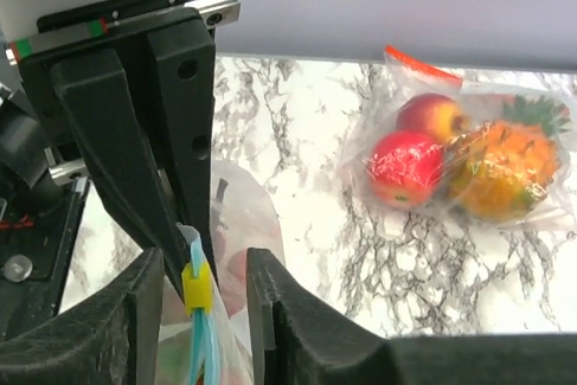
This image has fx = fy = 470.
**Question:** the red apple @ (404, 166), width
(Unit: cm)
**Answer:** 7.2 cm.

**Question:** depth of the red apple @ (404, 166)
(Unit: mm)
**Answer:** 475 mm.

